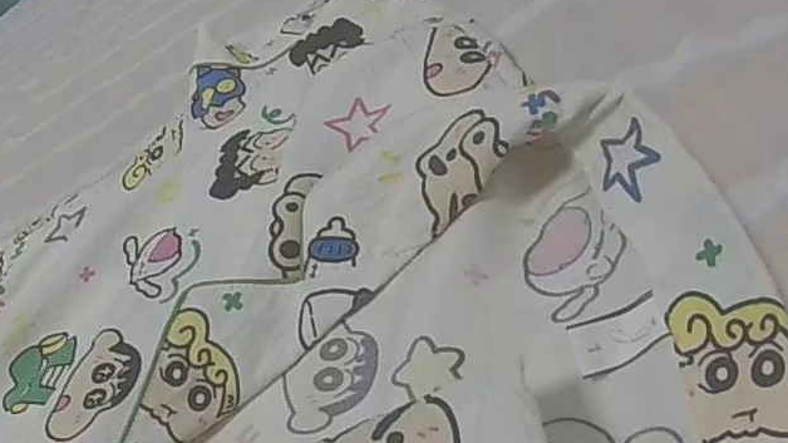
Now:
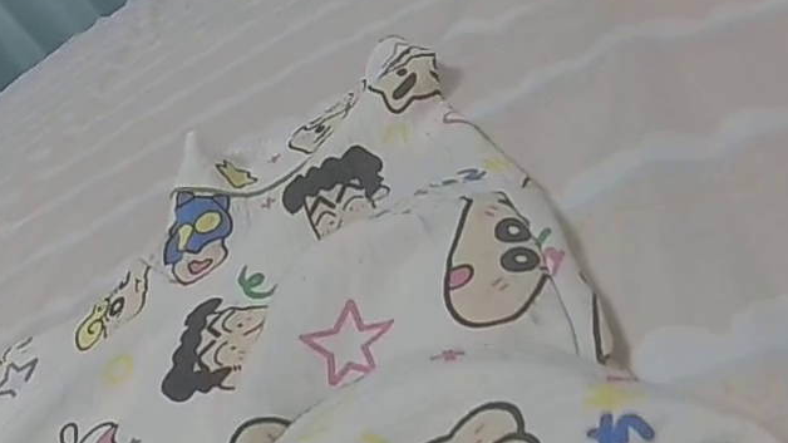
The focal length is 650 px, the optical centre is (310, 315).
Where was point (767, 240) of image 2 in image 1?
[635, 35]
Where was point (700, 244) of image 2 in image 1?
[591, 43]
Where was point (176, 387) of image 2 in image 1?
[222, 190]
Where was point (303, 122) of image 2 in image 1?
[289, 16]
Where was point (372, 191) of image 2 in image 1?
[356, 46]
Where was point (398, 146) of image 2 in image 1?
[373, 17]
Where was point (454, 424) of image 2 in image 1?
[442, 134]
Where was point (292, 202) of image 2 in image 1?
[297, 59]
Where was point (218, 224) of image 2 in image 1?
[234, 86]
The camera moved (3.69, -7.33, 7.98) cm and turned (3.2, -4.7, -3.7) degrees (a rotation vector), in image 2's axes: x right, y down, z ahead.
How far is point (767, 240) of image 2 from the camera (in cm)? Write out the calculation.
In image 1: (635, 35)
Lens distortion: too large to triangulate
Estimated depth ≈ 15.7 cm
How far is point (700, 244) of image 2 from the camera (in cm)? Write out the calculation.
In image 1: (591, 43)
Lens distortion: too large to triangulate
Estimated depth ≈ 16.7 cm
